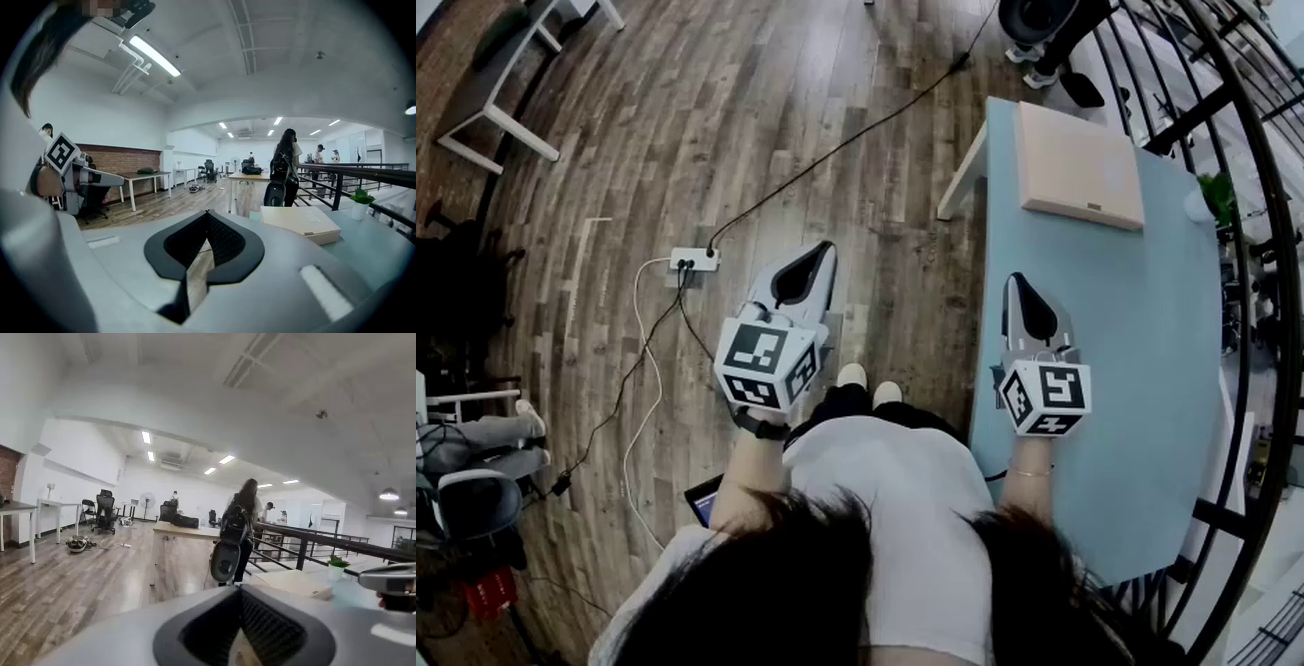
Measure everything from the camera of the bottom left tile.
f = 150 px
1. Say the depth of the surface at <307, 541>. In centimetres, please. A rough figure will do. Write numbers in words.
one hundred seventeen centimetres
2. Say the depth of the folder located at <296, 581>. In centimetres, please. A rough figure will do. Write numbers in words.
fifty-three centimetres
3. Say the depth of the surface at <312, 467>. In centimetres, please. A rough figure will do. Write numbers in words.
three hundred six centimetres
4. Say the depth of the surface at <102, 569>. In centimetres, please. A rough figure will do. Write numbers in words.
one hundred eighty-four centimetres
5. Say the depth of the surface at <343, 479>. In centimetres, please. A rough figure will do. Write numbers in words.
three hundred thirty-two centimetres
